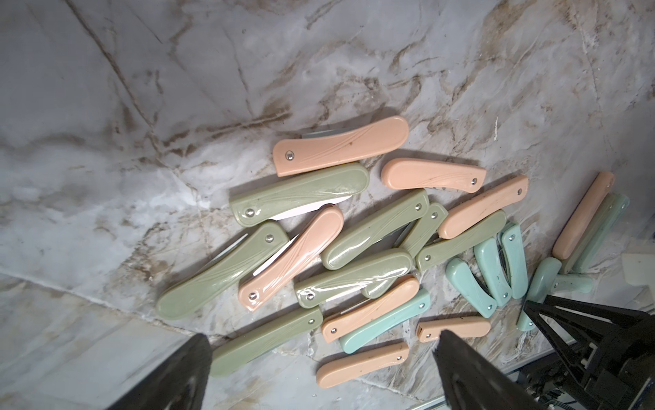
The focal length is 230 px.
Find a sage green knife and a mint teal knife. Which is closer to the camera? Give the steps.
Sage green knife: pixel (296, 195), depth ≈ 15.7 cm
Mint teal knife: pixel (412, 308), depth ≈ 22.1 cm
Comparison: 15.7 < 22.1
Closer to the camera: sage green knife
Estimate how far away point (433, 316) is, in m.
0.249
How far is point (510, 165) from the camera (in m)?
0.216
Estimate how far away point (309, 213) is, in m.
0.174
